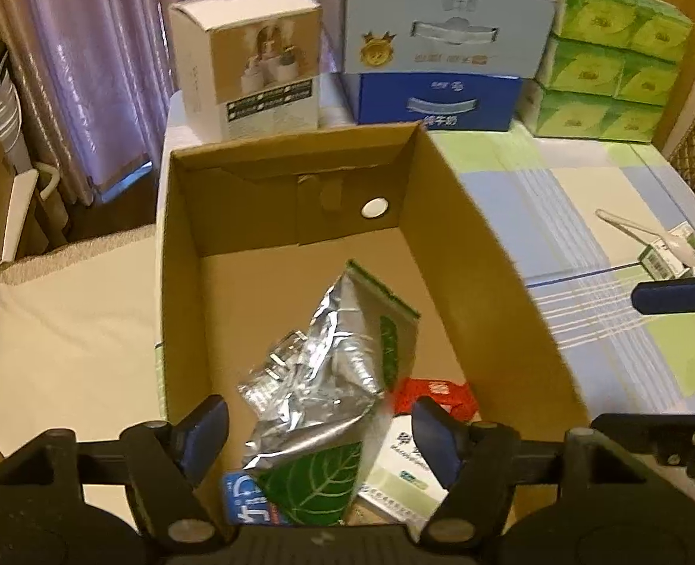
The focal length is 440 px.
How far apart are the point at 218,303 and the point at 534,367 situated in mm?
269

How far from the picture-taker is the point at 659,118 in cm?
57.5

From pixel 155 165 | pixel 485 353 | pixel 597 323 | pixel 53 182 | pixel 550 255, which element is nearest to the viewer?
pixel 485 353

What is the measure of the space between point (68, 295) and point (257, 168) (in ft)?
1.925

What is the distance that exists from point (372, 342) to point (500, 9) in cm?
43.1

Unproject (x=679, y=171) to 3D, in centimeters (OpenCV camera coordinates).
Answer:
(88.4, -29.6, 90.1)

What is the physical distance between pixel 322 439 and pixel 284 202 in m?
0.217

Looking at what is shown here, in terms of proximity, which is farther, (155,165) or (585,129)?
(155,165)

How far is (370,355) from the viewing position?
28.6 centimetres

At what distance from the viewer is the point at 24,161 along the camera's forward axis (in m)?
1.180

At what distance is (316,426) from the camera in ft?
0.826

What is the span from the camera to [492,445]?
0.308 feet

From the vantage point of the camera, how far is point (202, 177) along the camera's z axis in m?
0.339

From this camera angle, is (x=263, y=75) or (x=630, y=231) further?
(x=630, y=231)

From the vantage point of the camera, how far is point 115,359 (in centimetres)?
64.1

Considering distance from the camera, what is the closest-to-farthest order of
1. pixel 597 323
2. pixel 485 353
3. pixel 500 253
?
pixel 500 253, pixel 485 353, pixel 597 323

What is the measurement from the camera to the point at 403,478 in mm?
278

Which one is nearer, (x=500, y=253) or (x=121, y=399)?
(x=500, y=253)

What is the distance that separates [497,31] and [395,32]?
0.435 feet

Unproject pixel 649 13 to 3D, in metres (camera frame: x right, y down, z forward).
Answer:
(0.435, -0.381, 0.428)

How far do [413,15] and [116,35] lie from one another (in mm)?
1209

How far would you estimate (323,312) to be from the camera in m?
0.308

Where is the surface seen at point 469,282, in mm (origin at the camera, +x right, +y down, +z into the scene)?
(92, 0, 327)
